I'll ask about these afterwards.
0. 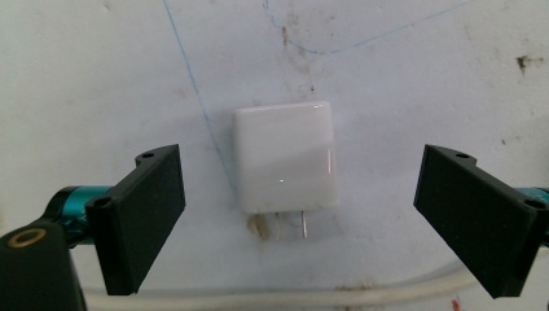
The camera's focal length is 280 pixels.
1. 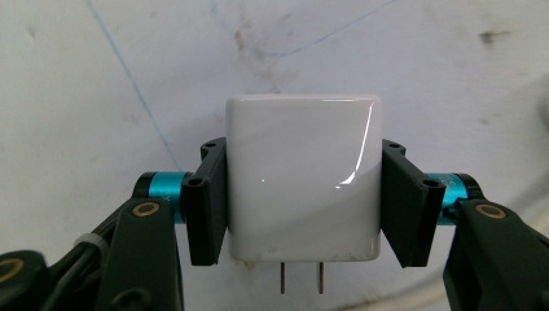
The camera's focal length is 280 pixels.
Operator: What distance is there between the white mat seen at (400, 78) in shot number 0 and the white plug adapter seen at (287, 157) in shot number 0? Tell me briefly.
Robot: I get 7.8 centimeters.
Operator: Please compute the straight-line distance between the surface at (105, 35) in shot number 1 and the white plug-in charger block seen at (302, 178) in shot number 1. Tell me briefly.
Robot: 13.3 centimeters or so.
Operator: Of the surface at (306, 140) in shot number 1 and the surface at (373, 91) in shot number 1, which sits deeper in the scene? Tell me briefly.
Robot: Farther: the surface at (373, 91) in shot number 1
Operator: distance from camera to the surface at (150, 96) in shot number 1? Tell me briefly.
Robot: Roughly 14.0 centimeters from the viewpoint.
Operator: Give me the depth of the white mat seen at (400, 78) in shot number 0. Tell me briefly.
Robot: It's about 15.0 centimeters away.
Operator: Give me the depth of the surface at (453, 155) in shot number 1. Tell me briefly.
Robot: Depth: 14.0 centimeters.
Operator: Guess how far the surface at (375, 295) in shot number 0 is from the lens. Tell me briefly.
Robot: Around 14.6 centimeters.
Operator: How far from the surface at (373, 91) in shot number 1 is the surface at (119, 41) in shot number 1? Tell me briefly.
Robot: Just about 13.0 centimeters.
